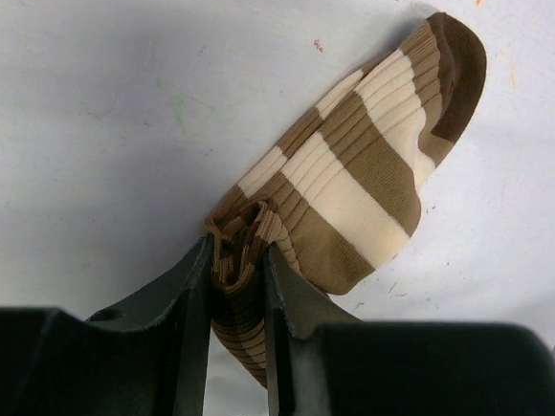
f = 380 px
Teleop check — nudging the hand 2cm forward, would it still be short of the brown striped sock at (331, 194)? yes
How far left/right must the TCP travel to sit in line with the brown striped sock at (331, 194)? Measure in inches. 1.6in to the right
